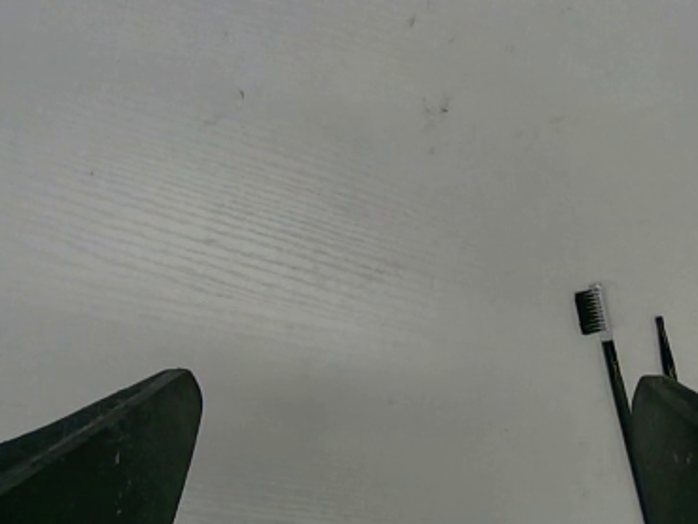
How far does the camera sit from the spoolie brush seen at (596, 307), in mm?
363 millimeters
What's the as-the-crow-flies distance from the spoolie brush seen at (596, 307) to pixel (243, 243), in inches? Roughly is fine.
7 inches
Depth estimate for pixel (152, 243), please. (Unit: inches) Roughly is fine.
13 inches
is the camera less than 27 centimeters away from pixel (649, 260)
no
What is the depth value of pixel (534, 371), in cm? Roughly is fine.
36 centimeters
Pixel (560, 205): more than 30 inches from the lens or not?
no
